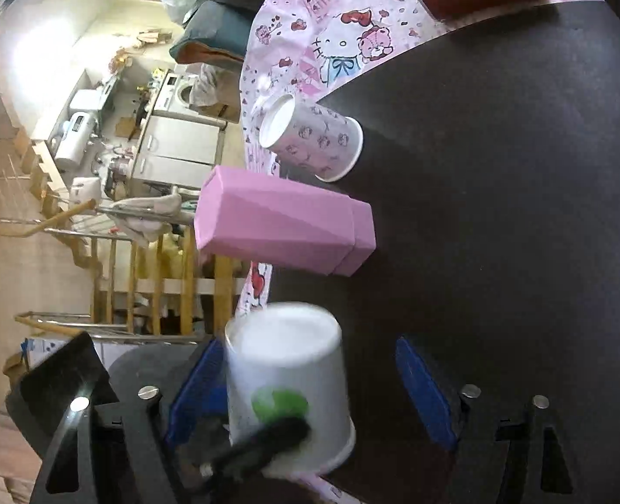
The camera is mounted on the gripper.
farther from viewpoint the spot at pixel <377, 196> vs the spot at pixel <386, 354>: spot at pixel <377, 196>
the spot at pixel <168, 191> camera range (millimeters): 2182
the spot at pixel <409, 368> z distance from camera (millimeters): 95
the spot at pixel <406, 210> compared to the spot at pixel <456, 227>, nearer: spot at pixel <456, 227>
3D dist the spot at pixel <406, 210> to the spot at pixel <515, 185> (millimeters): 81
true distance the spot at pixel <168, 191> to the spot at pixel <456, 227> (millimeters): 2528
